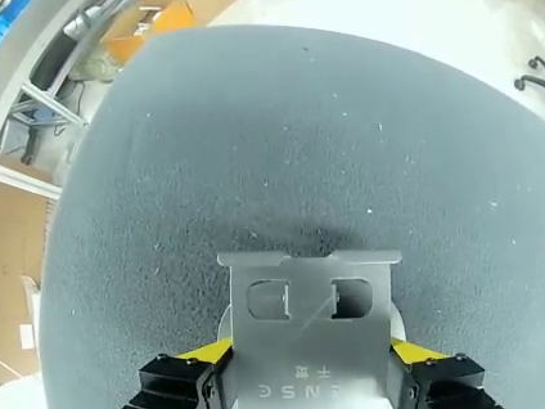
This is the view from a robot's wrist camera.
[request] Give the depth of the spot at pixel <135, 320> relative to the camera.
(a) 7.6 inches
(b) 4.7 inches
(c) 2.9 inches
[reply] (b)
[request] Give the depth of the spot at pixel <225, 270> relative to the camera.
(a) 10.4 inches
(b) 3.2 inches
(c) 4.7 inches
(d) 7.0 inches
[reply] (c)
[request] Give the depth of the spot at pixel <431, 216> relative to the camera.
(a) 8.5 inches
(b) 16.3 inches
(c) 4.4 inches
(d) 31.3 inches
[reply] (c)
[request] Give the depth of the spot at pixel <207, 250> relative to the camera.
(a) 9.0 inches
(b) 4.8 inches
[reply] (b)
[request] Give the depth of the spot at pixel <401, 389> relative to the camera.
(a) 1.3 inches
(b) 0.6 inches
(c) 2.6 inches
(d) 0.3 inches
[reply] (c)
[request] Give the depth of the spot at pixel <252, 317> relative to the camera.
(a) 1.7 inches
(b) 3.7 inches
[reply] (b)
